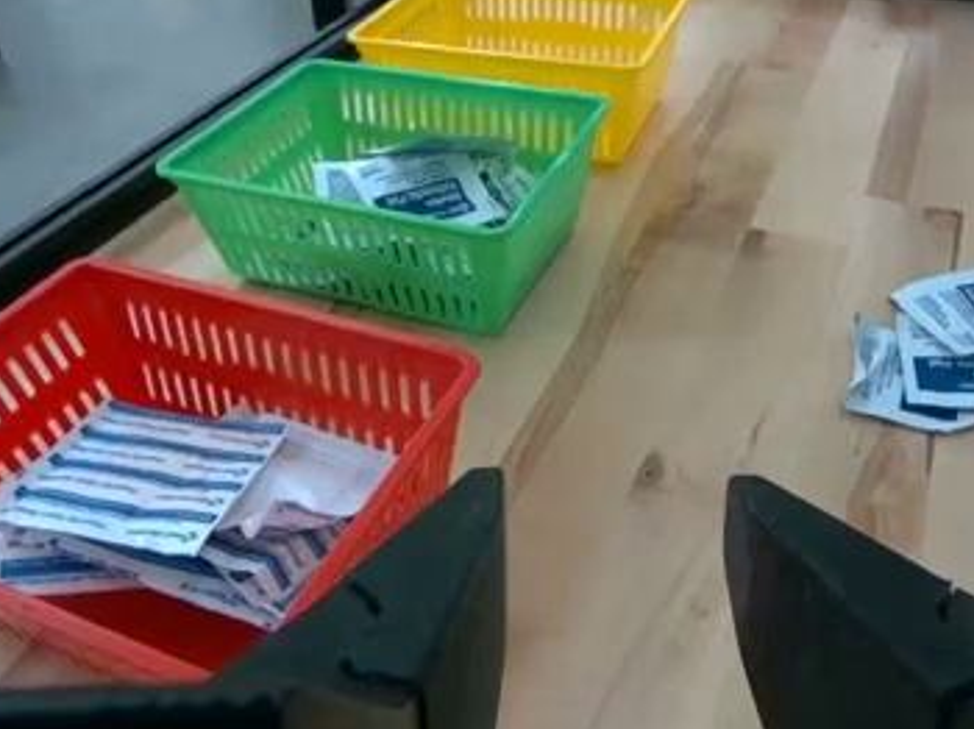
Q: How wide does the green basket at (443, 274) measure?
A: Approximately 162mm.
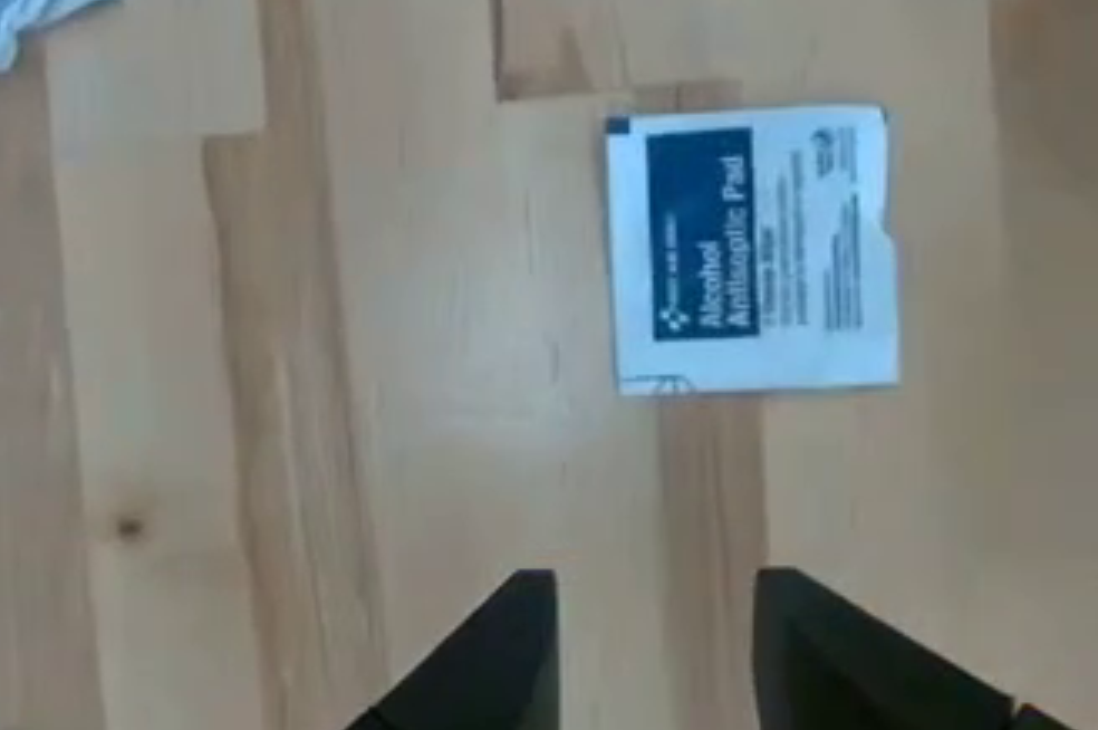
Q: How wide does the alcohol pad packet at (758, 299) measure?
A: Approximately 50mm.
